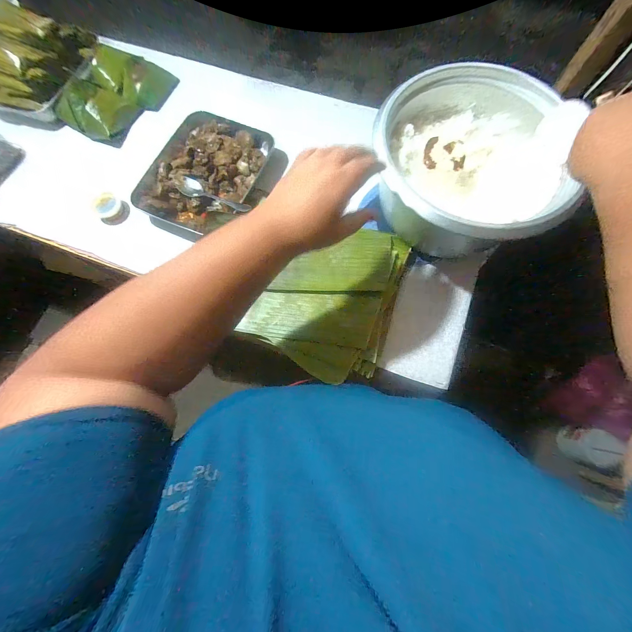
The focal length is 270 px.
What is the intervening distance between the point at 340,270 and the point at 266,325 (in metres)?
0.156

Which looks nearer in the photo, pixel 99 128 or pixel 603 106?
pixel 603 106

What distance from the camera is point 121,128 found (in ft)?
1.860

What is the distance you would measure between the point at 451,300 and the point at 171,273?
43.4cm

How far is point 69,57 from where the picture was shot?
22.34 inches

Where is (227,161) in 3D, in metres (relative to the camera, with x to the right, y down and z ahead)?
(-0.168, -0.292, 0.510)

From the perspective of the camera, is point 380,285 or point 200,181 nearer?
point 380,285

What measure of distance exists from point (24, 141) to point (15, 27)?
0.195 metres

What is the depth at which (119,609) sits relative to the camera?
0.381 feet

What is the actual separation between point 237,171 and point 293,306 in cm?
29.0

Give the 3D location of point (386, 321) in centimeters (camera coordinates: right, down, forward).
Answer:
(11.7, 0.9, 44.7)

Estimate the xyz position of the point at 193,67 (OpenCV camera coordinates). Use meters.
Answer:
(-0.284, -0.575, 0.623)

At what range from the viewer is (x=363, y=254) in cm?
46.4

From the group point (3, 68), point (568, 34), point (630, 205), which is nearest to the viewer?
point (630, 205)

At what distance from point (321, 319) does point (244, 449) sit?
0.264m

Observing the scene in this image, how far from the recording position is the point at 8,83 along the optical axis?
1.751 ft

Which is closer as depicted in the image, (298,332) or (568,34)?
(298,332)

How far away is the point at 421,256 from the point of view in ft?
1.592

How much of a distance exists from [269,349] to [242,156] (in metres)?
0.382

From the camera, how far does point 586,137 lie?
0.861 ft

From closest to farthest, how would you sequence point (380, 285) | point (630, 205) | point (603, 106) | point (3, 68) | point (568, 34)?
point (630, 205)
point (603, 106)
point (380, 285)
point (3, 68)
point (568, 34)

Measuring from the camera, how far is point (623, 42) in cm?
37.8

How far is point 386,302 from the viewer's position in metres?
0.445
